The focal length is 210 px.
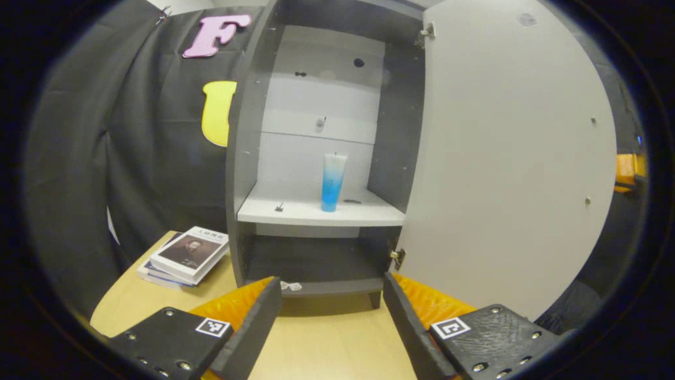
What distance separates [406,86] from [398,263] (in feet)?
1.740

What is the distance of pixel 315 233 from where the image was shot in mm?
716

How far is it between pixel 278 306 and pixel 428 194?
360mm

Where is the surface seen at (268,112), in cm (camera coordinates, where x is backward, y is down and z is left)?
(-60.1, -28.1, 22.0)

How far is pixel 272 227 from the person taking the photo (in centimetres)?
66.8

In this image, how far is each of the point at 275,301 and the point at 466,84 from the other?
43.3cm

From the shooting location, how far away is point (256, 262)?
1.713 feet

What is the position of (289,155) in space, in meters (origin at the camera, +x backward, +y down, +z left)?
(-0.655, -0.126, 0.157)

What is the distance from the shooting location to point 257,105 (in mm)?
456

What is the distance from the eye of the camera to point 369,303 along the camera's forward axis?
580 millimetres

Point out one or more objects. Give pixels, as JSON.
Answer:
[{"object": "wooden table", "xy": [321, 355]}, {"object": "grey cabinet", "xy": [255, 139]}]

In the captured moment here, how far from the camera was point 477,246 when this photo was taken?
10.20 inches

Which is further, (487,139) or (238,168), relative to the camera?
(238,168)

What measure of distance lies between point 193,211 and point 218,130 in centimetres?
42.3

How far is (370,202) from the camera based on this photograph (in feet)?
1.905

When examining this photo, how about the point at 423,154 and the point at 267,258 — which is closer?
the point at 423,154

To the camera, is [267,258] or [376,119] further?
[376,119]

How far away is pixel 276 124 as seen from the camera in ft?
2.026
